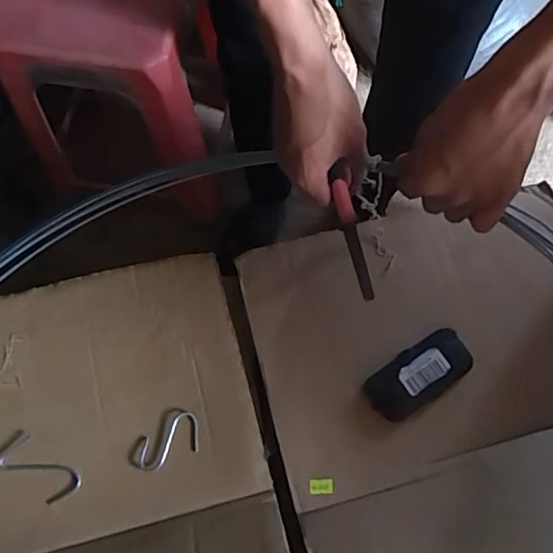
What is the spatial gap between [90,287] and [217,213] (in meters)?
0.501

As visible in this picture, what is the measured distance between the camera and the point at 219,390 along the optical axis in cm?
52.8

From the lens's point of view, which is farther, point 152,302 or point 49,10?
point 49,10

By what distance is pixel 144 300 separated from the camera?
0.559 m

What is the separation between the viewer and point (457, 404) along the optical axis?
1.745 ft

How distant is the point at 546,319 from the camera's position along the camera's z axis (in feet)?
1.851

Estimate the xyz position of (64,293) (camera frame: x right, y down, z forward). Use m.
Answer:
(-0.224, 0.018, 0.559)

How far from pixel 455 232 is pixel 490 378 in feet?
0.529

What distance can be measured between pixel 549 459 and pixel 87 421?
44.5 centimetres

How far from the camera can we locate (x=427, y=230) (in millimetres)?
579

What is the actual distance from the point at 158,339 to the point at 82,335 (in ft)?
0.251

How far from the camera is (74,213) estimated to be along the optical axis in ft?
1.883

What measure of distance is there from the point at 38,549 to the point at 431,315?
442 millimetres

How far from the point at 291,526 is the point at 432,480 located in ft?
0.461

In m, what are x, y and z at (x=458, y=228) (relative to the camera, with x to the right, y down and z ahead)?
(0.204, -0.054, 0.593)

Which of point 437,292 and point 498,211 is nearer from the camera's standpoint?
point 498,211

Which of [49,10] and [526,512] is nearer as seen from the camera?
[526,512]

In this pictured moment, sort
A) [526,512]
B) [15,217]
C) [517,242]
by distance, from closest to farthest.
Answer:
1. [526,512]
2. [517,242]
3. [15,217]

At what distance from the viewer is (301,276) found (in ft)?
1.846

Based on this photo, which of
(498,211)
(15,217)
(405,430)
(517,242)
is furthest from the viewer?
(15,217)

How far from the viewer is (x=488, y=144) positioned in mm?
375

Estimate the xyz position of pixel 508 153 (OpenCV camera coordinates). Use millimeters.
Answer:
(167, -88, 380)

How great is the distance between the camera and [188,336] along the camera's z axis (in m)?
0.545
